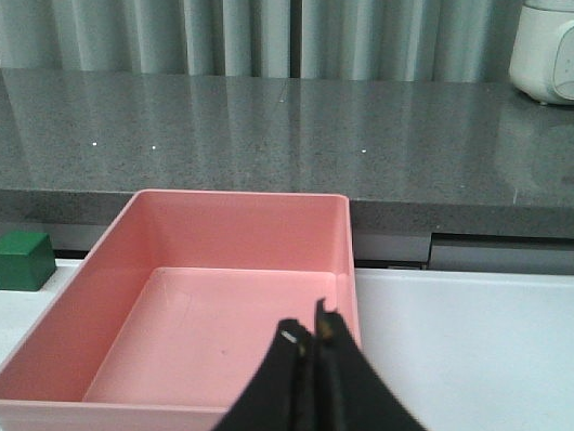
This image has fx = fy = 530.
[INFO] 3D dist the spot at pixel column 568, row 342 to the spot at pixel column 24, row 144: 72.7cm
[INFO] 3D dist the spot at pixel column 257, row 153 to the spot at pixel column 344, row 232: 25.1cm
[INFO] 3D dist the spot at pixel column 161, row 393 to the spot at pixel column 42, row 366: 10.5cm
